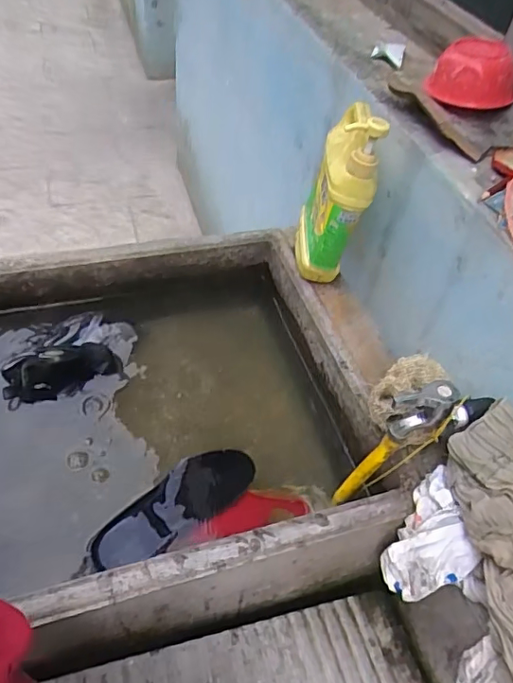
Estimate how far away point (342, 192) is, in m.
0.693
